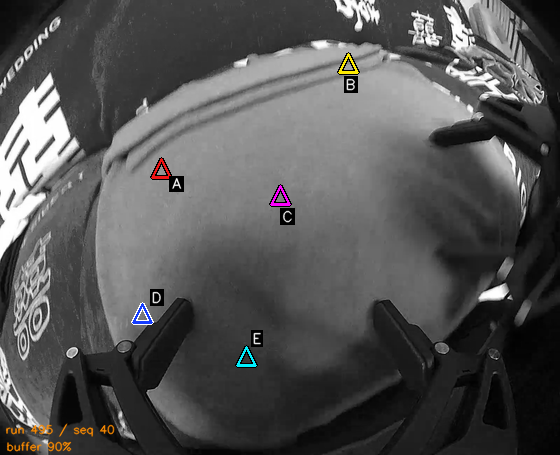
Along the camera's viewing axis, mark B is 20.5 centimetres out.
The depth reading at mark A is 15.8 centimetres.
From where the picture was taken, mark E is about 9.5 centimetres away.
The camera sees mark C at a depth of 12.9 centimetres.
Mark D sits 10.7 centimetres from the camera.
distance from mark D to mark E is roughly 7.0 centimetres
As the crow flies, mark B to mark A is 26.4 centimetres.
